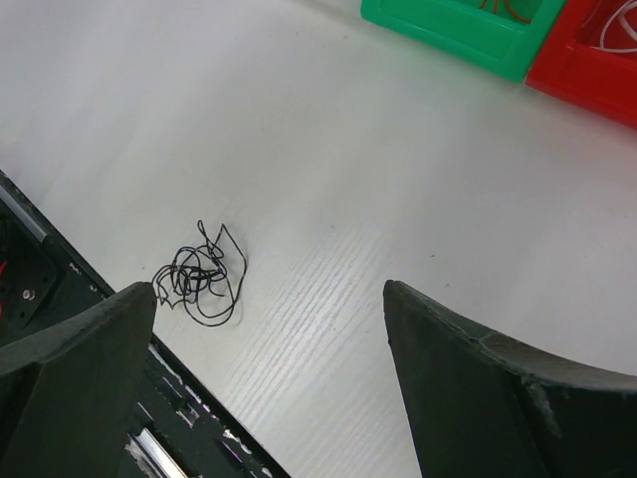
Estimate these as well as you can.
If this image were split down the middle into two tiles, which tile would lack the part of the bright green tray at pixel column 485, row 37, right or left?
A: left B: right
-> A
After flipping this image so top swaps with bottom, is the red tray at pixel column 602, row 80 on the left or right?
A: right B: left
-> A
